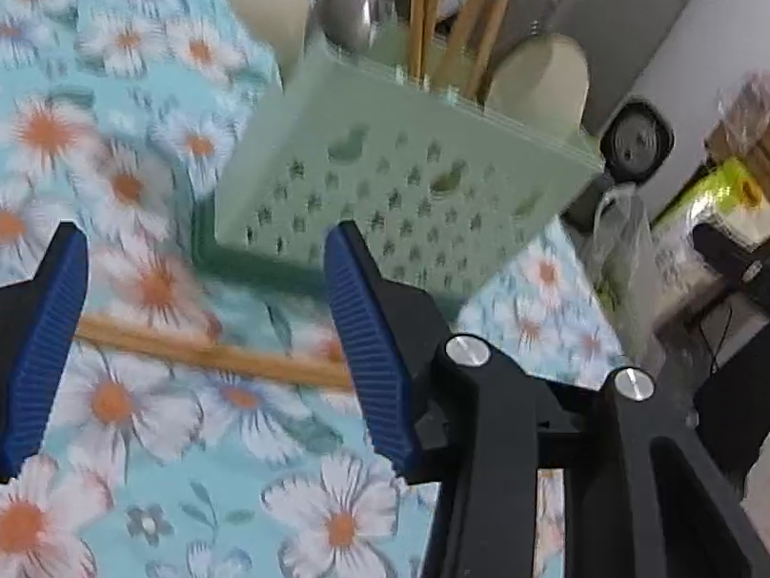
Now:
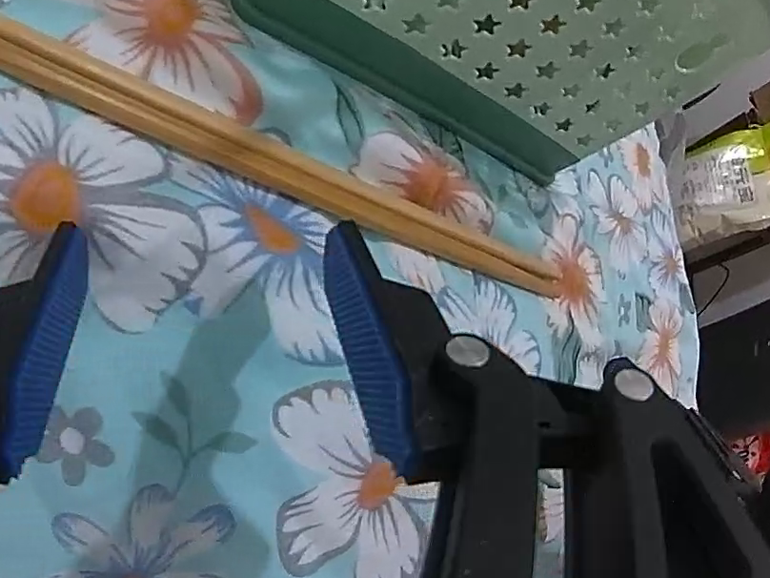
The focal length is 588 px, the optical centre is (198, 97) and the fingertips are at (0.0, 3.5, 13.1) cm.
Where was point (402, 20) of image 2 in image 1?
[304, 252]
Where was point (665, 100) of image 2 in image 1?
[514, 241]
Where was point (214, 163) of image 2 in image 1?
[200, 364]
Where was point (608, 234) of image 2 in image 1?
[515, 342]
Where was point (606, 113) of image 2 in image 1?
[475, 264]
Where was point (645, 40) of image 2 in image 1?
[478, 213]
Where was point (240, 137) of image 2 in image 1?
[211, 349]
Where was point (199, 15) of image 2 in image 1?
[174, 281]
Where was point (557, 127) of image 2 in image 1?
[441, 283]
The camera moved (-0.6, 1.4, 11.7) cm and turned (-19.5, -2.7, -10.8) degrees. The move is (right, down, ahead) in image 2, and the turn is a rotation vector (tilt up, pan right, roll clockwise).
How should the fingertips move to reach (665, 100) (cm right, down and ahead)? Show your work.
Same point in image 1: (514, 241)
Lens distortion: too large to triangulate
Depth by eye ≈ 18.9 cm
Right of the camera ≈ 19.6 cm
Down from the camera ≈ 0.1 cm
Offset = (right, down, depth) − fingertips = (19.6, 0.1, 18.9) − (0.0, 3.5, 13.1) = (19.6, -3.4, 5.8) cm
Would closing now pinch that exact spot? no
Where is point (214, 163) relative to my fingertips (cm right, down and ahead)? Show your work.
Same point in image 1: (200, 364)
Lens distortion: too large to triangulate
Depth by eye ≈ 15.7 cm
Right of the camera = (x − centre x) × depth ÷ focal length = (214 − 198) × 15.7 ÷ 588 = 0.4 cm
Down from the camera = (y − centre y) × depth ÷ focal length = (163 − 97) × 15.7 ÷ 588 = 1.8 cm
Offset = (right, down, depth) − fingertips = (0.4, 1.8, 15.7) − (0.0, 3.5, 13.1) = (0.4, -1.7, 2.6) cm
Would closing now pinch that exact spot? no
